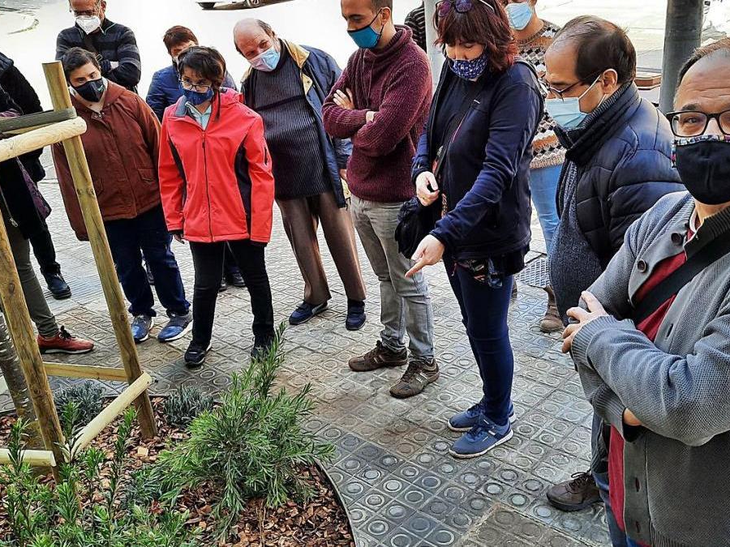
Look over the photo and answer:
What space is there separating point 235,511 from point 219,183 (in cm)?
201

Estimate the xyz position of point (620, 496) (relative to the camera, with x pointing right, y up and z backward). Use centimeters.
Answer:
(69, -60, -196)

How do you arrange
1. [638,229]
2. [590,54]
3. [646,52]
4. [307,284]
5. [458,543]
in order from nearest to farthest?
[638,229] → [590,54] → [458,543] → [307,284] → [646,52]

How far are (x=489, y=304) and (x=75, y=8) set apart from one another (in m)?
4.23

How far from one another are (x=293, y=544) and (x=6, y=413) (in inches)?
78.1

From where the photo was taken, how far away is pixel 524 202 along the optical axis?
313 centimetres

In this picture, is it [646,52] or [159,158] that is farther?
[646,52]

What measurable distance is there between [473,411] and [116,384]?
2112 millimetres

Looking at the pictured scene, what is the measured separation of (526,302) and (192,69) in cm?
260

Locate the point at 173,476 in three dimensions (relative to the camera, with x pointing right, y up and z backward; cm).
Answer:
(-76, -80, -291)

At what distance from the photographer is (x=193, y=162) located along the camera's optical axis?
4.16 metres

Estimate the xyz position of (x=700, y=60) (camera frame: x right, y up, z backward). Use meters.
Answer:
(0.74, 0.47, -1.61)

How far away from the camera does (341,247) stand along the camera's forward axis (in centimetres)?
480

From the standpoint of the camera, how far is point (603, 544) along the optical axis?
284 cm

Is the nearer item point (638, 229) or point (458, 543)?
point (638, 229)

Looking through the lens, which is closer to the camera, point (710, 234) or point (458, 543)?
point (710, 234)

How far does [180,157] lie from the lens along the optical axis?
4.21 m

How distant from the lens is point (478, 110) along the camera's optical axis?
9.75 ft

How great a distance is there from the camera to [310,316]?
5.06m

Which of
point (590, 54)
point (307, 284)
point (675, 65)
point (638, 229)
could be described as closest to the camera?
point (638, 229)

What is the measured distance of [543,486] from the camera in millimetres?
3189

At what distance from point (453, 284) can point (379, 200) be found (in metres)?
0.75

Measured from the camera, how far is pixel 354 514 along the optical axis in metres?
3.08
